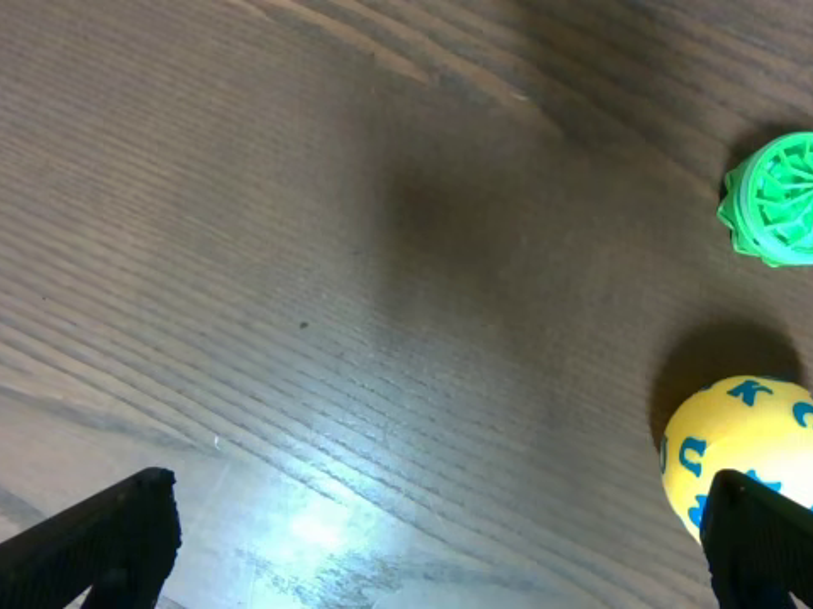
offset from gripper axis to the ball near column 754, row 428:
Right 10.5 centimetres and down 4.2 centimetres.
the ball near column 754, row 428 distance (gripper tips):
13.4 centimetres.
